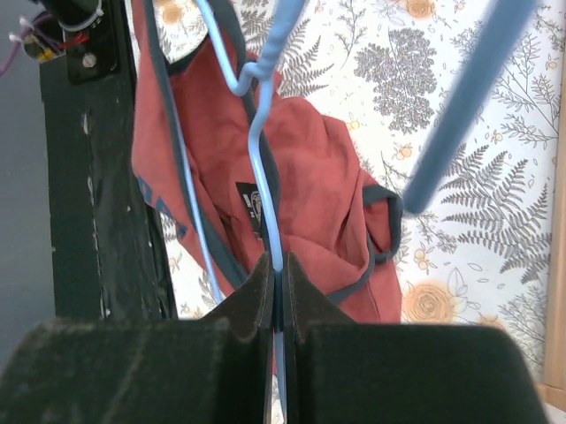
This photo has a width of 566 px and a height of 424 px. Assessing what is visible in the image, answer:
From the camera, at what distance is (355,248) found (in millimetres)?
264

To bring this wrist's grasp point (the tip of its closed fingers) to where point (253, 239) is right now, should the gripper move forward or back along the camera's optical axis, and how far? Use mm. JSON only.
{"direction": "forward", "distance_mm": 126}

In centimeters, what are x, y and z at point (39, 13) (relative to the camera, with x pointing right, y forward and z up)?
(-34.7, 48.9, 28.8)

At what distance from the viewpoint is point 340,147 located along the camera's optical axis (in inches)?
11.96

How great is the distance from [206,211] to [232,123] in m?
0.08

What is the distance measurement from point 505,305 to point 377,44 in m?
0.30

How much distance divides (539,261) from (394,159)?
15.9cm

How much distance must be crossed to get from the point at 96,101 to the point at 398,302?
424 mm

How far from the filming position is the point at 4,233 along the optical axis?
405 mm

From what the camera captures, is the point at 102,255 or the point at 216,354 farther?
the point at 102,255

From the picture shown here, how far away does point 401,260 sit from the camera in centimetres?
32.8

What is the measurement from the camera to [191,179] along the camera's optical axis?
24.7 cm

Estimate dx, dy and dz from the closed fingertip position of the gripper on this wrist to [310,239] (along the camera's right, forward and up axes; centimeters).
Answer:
(2.4, 13.3, 0.0)

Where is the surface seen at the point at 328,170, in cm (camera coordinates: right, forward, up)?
(3.7, 28.8, 3.8)

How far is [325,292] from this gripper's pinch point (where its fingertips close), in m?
0.13

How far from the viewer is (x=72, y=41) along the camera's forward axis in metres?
0.46

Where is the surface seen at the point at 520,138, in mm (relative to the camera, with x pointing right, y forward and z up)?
(235, 340, 77)

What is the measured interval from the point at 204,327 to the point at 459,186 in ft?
1.16

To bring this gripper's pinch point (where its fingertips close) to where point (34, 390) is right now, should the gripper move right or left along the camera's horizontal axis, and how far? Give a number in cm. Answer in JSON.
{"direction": "left", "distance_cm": 2.0}

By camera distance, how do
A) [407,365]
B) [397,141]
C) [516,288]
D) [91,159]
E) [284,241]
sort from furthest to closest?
[91,159] → [397,141] → [516,288] → [284,241] → [407,365]

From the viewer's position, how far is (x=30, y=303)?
377 mm

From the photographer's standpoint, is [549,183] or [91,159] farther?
[91,159]

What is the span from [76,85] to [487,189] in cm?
50.1

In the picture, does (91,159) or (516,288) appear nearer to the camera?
(516,288)

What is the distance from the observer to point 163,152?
244mm

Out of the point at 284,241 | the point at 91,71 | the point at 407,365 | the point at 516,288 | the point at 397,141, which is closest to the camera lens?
the point at 407,365

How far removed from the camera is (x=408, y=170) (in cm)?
35.0
